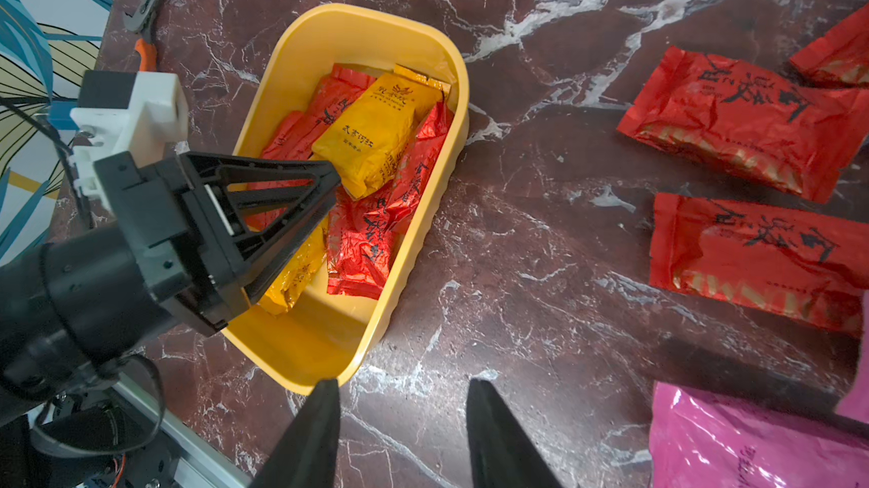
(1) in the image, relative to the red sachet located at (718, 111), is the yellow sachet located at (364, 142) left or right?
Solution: Left
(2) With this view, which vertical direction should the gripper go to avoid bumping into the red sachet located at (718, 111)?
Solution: Down
